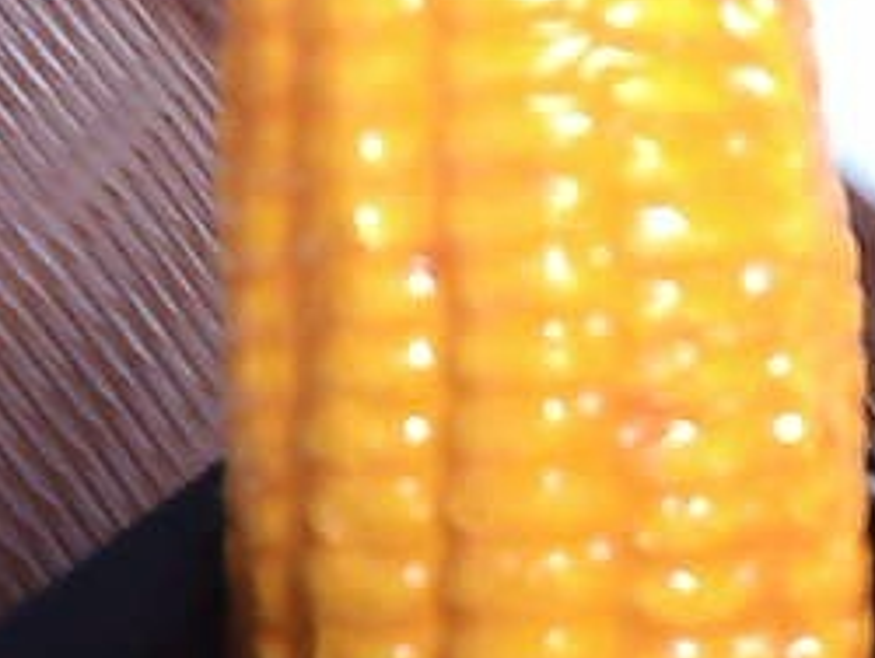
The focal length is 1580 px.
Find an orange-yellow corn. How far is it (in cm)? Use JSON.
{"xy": [540, 271], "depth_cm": 11.3}
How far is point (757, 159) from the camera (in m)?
0.119
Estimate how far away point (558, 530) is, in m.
0.112
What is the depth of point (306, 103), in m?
0.119
